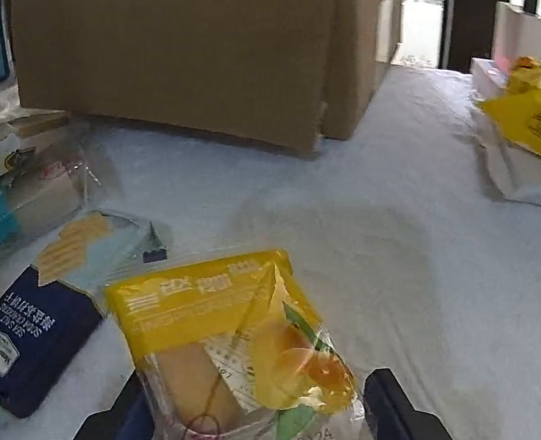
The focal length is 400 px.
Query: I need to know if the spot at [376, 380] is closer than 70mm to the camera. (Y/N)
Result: N.
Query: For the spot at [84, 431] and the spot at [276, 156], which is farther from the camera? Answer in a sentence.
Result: Out of the spot at [84, 431] and the spot at [276, 156], the one further from the camera is the spot at [276, 156].
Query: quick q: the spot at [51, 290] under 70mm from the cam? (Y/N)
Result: N.
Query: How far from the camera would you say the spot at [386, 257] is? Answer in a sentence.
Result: The picture puts the spot at [386, 257] at a depth of 171mm.
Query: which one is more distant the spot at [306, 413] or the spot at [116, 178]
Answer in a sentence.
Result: Comparing the spot at [116, 178] and the spot at [306, 413], the more distant object is the spot at [116, 178].
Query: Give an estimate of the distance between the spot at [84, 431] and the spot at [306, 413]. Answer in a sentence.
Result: Going straight from the spot at [84, 431] to the spot at [306, 413] covers 58mm.
